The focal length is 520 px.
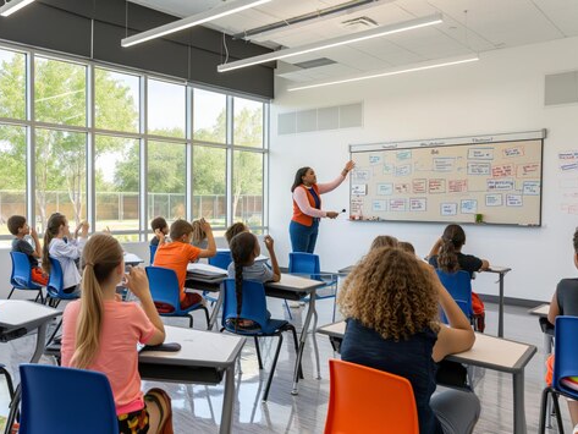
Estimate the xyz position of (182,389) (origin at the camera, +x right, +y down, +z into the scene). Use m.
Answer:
(-0.73, 1.18, 3.54)

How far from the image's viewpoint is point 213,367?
2016mm

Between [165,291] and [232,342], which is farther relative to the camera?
[165,291]

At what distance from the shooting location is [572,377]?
2.46 metres

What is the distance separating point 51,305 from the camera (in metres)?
5.13

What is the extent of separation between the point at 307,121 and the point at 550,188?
391cm

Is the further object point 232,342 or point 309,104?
point 309,104

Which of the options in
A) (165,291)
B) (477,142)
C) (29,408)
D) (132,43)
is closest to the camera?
(29,408)

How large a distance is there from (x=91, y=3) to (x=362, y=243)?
519 centimetres

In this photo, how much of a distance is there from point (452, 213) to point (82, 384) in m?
6.51

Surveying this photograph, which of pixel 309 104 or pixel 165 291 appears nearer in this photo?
pixel 165 291

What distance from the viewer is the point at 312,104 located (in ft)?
29.1

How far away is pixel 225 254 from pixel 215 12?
235 cm

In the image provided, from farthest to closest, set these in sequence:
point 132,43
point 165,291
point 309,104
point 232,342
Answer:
point 309,104 → point 132,43 → point 165,291 → point 232,342

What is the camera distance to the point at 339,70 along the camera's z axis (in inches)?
308

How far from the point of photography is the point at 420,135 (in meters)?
7.69

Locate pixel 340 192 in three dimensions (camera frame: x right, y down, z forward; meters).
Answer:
(0.83, -0.40, 8.57)

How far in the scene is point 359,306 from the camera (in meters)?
1.85

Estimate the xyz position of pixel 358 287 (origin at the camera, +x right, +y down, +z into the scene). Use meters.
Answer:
(0.25, 0.25, 1.90)

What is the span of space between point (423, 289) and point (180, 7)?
19.4 ft

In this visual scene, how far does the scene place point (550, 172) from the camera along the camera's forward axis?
21.9 ft

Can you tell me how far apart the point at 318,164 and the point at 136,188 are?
3.07 m

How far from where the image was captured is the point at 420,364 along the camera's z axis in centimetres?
177
